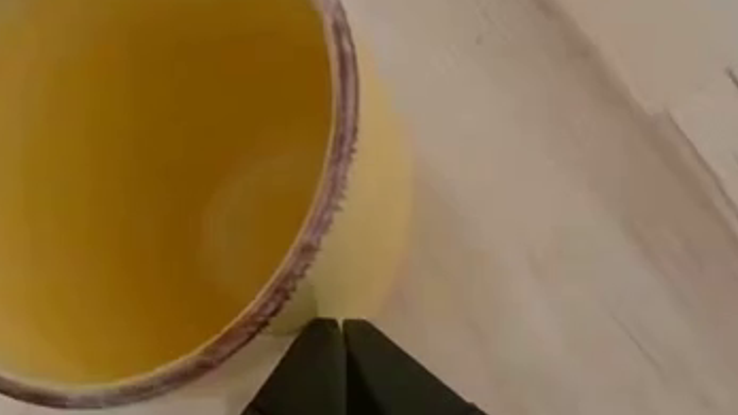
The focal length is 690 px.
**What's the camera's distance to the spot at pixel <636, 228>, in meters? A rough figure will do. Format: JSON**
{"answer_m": 0.18}

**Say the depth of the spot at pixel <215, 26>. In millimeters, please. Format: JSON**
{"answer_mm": 138}

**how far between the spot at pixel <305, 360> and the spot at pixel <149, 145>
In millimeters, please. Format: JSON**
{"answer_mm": 85}

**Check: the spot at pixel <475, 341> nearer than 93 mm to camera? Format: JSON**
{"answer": false}

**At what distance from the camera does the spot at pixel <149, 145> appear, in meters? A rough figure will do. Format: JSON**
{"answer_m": 0.15}

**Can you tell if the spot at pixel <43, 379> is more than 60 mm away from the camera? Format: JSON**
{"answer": true}

